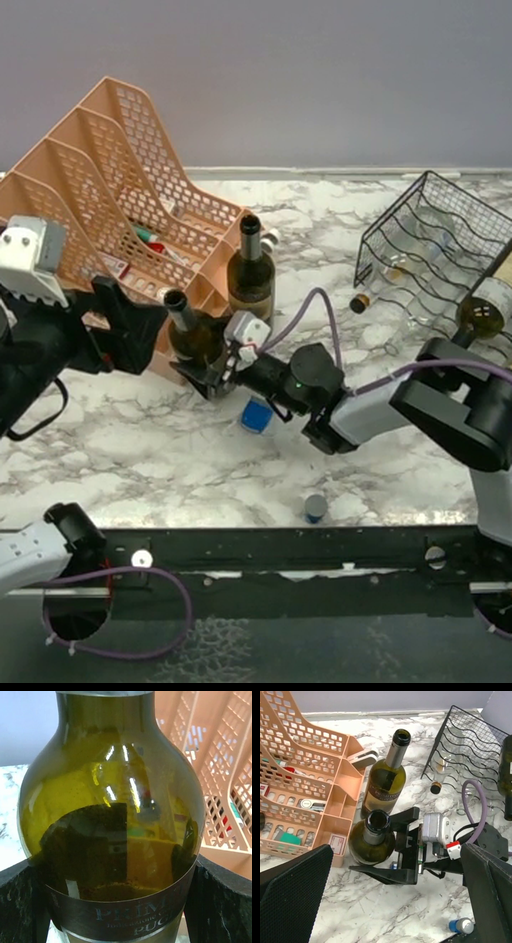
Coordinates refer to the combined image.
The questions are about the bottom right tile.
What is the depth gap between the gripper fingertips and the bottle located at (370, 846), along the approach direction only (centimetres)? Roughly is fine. 10 centimetres.
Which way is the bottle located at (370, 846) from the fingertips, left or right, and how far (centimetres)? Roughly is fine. It's 4 centimetres left.
